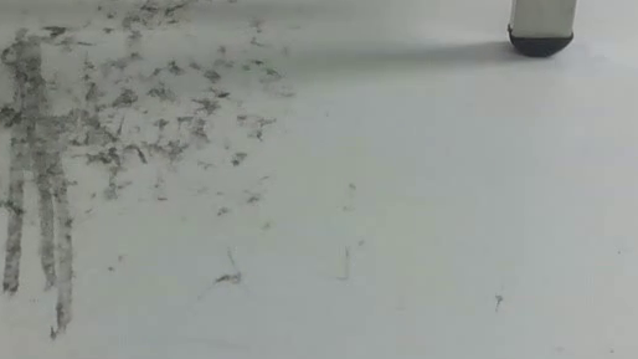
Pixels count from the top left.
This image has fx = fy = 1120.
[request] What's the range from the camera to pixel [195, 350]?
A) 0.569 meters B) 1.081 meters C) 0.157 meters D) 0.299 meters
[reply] D) 0.299 meters
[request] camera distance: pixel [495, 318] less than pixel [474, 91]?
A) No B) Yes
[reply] B) Yes
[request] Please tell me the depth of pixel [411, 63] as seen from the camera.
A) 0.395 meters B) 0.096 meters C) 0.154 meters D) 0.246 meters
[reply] A) 0.395 meters
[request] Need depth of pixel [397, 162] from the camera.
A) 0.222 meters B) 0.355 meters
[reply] B) 0.355 meters
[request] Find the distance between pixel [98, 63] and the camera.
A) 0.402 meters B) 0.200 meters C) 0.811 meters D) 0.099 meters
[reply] A) 0.402 meters
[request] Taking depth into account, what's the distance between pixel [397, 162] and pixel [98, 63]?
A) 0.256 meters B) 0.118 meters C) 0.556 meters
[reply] B) 0.118 meters
